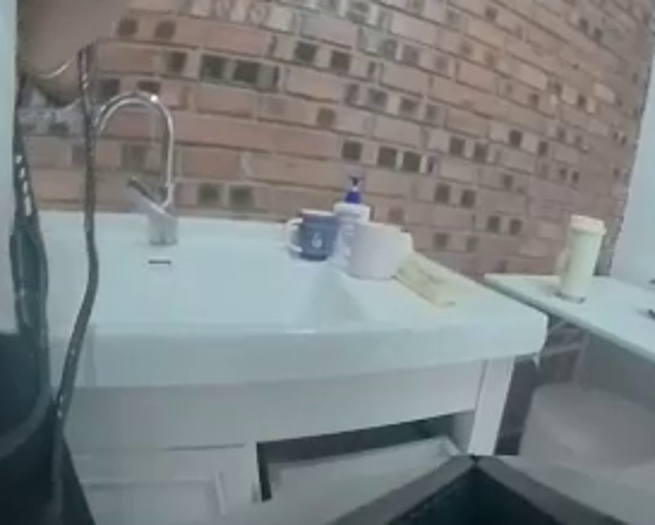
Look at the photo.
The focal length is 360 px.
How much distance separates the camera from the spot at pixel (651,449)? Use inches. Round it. 21 inches
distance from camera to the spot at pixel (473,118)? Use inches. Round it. 32 inches
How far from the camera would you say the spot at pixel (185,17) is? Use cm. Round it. 67 centimeters
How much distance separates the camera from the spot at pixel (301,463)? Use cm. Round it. 40 centimeters
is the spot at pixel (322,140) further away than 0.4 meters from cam Yes
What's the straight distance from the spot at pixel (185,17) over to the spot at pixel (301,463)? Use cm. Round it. 78 centimeters
